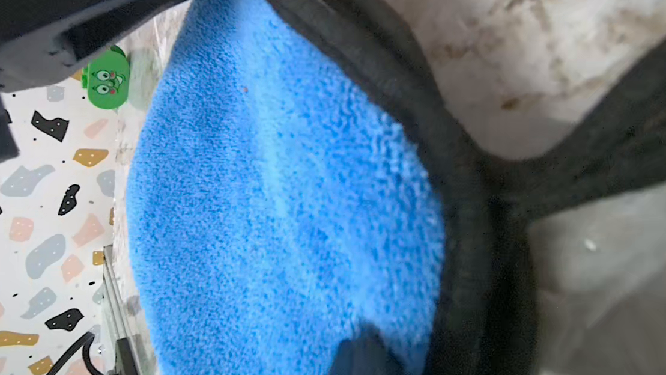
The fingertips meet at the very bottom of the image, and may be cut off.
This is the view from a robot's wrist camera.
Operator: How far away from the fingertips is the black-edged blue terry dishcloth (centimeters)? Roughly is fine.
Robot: 4 cm
